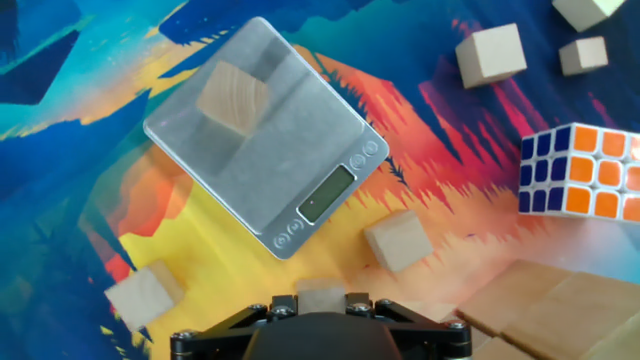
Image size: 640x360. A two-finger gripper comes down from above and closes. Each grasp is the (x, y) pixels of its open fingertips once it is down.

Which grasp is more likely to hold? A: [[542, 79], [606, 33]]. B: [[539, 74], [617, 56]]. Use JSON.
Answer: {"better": "B", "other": "blocked"}

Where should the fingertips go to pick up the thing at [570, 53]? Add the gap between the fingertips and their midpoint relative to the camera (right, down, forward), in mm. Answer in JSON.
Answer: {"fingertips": [[543, 60], [609, 61]], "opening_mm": 52, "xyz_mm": [182, -91, 326]}

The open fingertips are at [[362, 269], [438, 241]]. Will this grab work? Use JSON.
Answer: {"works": true}

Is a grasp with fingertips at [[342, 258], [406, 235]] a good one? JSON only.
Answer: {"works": false, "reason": "finger_hits_object"}

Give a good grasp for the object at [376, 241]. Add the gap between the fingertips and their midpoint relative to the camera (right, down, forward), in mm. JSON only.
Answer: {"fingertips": [[358, 257], [427, 219]], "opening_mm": 54, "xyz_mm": [47, 35, 306]}

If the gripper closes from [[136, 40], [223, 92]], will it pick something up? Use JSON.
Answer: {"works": false, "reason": "finger_hits_object"}

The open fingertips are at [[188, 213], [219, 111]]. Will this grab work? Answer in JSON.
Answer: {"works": false, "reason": "finger_hits_object"}

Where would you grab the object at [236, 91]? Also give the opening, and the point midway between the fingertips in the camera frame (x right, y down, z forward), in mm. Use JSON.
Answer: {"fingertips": [[195, 83], [275, 126]], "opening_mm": 55, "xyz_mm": [-55, -51, 282]}

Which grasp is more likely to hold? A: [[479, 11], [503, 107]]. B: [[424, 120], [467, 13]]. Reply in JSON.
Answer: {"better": "A", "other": "slips"}

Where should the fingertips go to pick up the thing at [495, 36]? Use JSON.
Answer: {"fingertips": [[461, 114], [501, 7]]}

